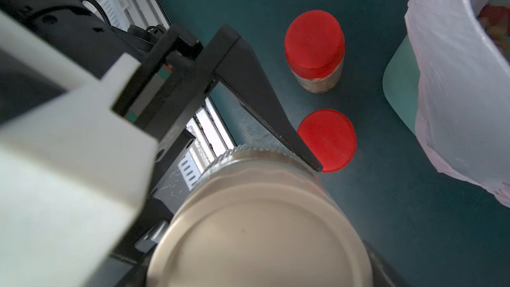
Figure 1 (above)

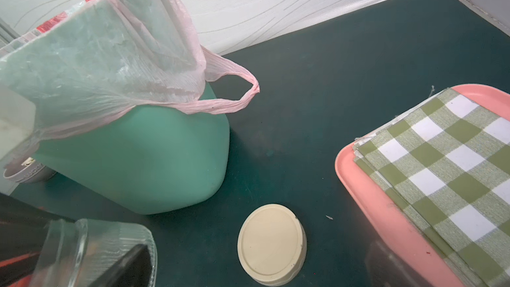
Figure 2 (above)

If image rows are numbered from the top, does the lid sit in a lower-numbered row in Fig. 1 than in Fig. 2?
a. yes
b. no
a

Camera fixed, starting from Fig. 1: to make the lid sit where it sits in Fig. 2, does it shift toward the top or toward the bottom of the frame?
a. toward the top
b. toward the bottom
b

